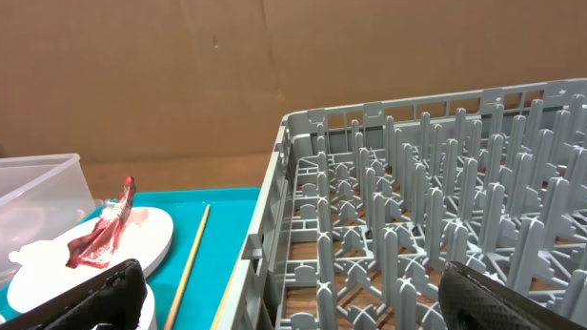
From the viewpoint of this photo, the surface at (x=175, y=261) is 38.7 centimetres away.
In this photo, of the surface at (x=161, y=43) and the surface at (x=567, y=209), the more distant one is the surface at (x=161, y=43).
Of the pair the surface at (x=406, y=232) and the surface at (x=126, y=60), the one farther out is the surface at (x=126, y=60).
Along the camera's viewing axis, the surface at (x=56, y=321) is 6.1 centimetres out.
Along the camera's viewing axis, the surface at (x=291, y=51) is 56.8 centimetres out.
